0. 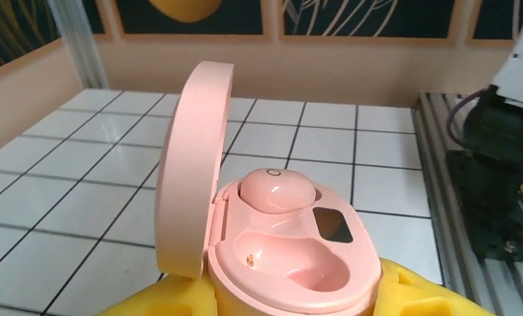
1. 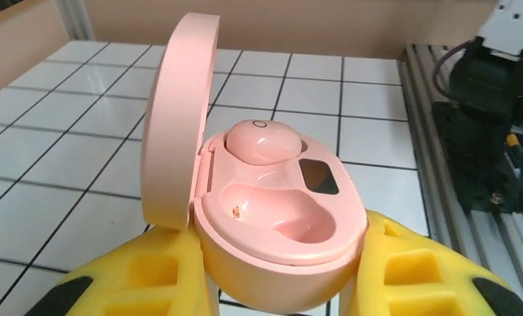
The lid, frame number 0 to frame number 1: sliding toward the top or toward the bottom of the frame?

toward the top

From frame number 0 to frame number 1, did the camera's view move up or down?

down

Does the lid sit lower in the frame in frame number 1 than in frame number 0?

no

